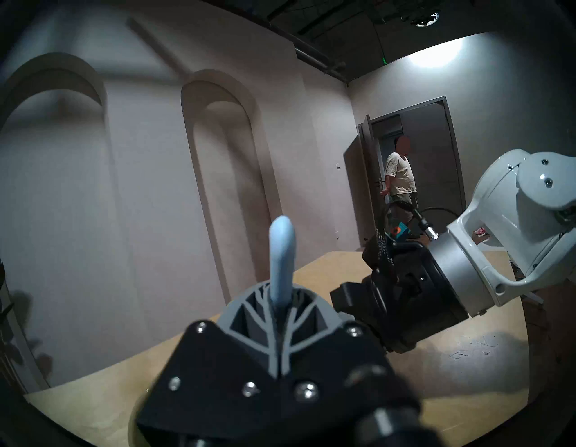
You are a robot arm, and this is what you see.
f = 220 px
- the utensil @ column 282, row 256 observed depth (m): 0.09
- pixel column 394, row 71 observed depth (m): 3.38
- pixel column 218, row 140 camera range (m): 1.89
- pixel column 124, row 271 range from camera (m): 1.26
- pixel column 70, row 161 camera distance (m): 1.08
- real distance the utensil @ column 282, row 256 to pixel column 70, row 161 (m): 1.65
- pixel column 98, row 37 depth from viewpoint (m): 1.02
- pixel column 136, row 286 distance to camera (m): 1.28
